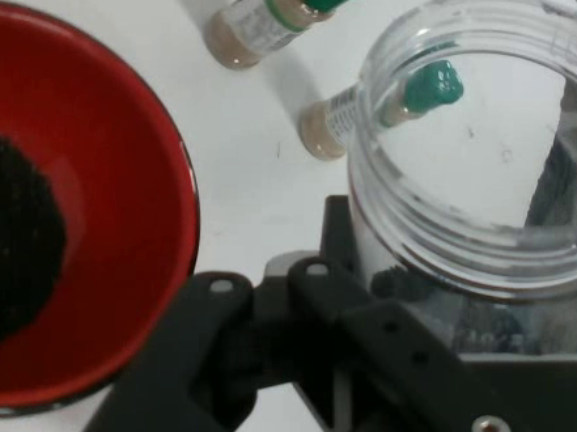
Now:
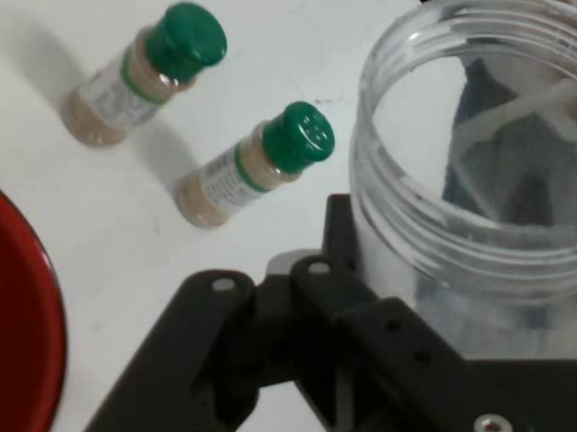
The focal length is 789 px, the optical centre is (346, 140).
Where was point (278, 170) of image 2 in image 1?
[402, 109]
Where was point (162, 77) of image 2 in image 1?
[304, 7]
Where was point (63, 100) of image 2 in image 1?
[207, 20]
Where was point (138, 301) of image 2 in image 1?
[257, 218]
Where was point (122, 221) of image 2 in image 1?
[249, 142]
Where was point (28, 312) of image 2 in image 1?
[169, 207]
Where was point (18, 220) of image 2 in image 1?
[168, 122]
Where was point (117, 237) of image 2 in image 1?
[244, 155]
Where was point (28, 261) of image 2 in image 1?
[173, 160]
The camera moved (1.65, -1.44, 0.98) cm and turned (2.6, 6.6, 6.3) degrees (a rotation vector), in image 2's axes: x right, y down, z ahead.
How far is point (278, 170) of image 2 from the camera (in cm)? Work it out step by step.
Same point in image 1: (402, 109)
Lens distortion: small
Without the rotation = (402, 109) rotated by (-2.6, -6.6, -6.3) degrees = (309, 144)
Parallax in x = 309 - 278 = 31 px
Pixels from centre = 309 - 346 = -37 px
Depth = (focal length * move right - pixels from centre * move ahead) / parallax = (789 * 1.65 - (-37) * 0.98) / 31 = (1301.85 - (-36.26)) / 31 = 1338.11 / 31 = 43.2 cm
